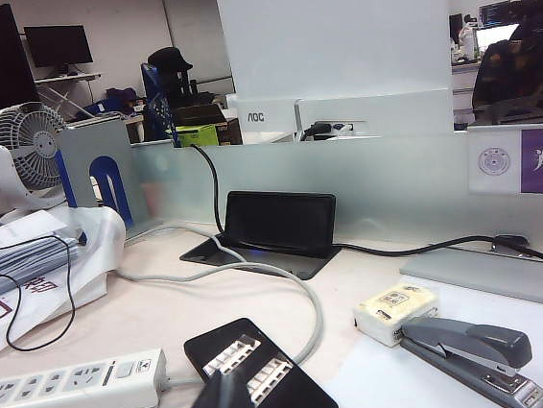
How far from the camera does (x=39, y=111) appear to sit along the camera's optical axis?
1.00 m

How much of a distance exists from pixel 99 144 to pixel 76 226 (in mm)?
188

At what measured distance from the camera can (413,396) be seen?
38.1 cm

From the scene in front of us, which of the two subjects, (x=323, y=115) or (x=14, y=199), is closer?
(x=323, y=115)

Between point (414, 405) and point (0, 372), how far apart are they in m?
0.47

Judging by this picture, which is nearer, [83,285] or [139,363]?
[139,363]

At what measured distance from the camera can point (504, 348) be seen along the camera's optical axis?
345 millimetres

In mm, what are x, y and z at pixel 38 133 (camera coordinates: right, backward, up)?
(-533, -1001, 161)

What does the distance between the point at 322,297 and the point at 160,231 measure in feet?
1.53

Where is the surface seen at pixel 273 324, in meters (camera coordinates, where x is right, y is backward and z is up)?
(0.003, -0.521, -0.143)

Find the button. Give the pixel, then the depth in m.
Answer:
(126,370), 0.429 m

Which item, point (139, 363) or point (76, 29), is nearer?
point (139, 363)

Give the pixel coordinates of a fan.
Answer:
[17, 154]

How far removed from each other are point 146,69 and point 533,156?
83.8 cm

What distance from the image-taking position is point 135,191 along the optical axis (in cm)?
97.8

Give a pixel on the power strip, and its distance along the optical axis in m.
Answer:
(61, 390), 0.416 m

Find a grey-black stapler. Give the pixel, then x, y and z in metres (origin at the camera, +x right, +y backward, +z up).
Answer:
(478, 355), at (0.173, -0.368, -0.127)

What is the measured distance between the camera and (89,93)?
3827 mm

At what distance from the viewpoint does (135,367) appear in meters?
0.43

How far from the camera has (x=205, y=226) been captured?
890 mm

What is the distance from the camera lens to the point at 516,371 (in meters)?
0.35

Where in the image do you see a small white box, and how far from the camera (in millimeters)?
(394, 313), 450 millimeters
